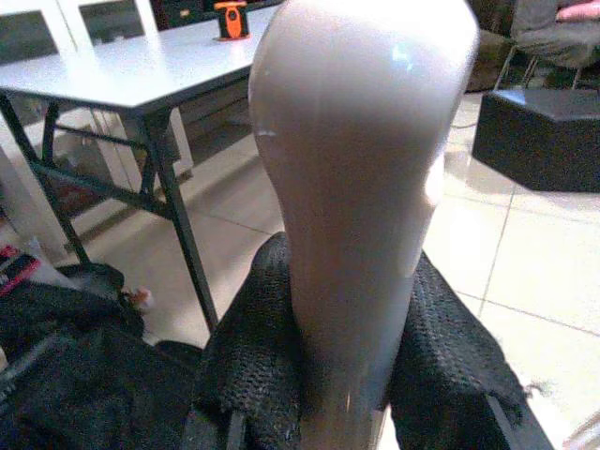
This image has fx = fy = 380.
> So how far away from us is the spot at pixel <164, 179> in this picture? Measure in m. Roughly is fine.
The camera is 0.65 metres from the spot at pixel <164, 179>.
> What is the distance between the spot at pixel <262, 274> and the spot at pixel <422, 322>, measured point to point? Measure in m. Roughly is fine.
roughly 0.03 metres
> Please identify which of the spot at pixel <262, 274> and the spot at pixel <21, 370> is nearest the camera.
The spot at pixel <262, 274> is nearer the lens.
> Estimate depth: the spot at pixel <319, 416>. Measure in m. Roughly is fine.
It's 0.07 metres away.
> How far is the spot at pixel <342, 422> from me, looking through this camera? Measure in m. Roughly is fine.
Roughly 0.07 metres.
